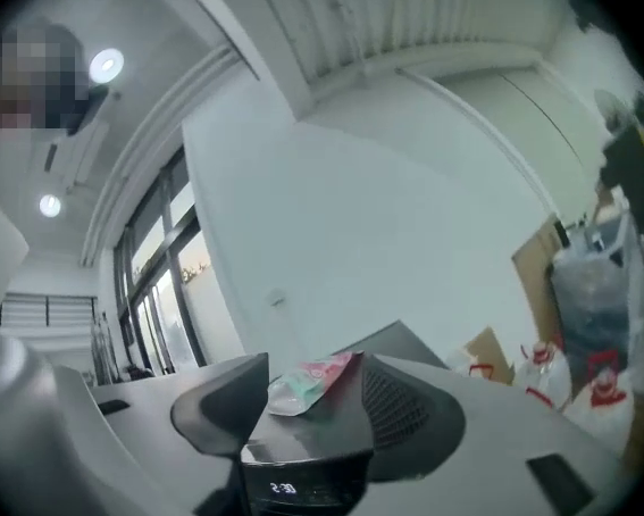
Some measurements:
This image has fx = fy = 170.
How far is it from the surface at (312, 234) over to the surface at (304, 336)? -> 63.3 centimeters
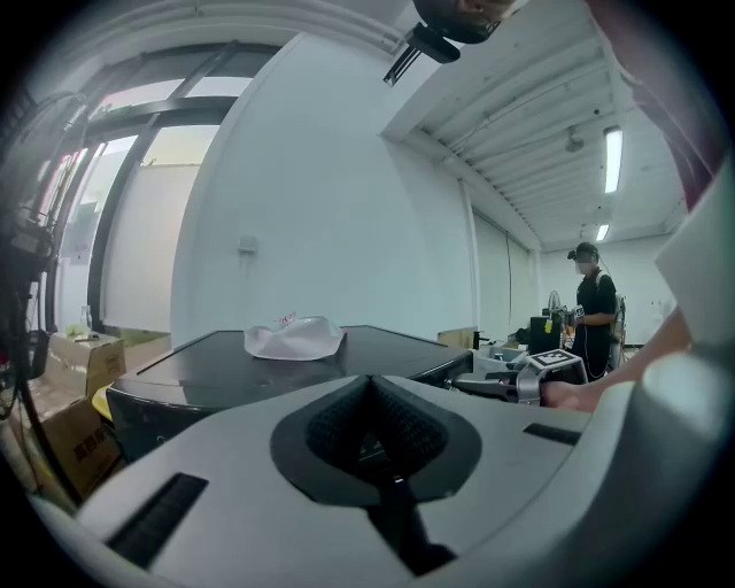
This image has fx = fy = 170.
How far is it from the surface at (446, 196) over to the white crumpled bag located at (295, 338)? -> 204.3 centimeters
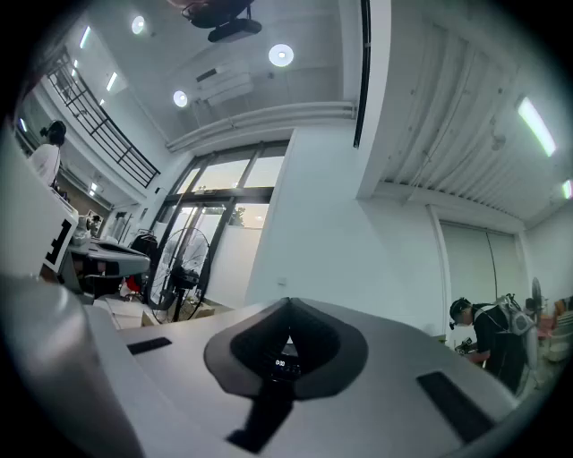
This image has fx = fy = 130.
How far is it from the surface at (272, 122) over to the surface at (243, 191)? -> 234.6 centimeters
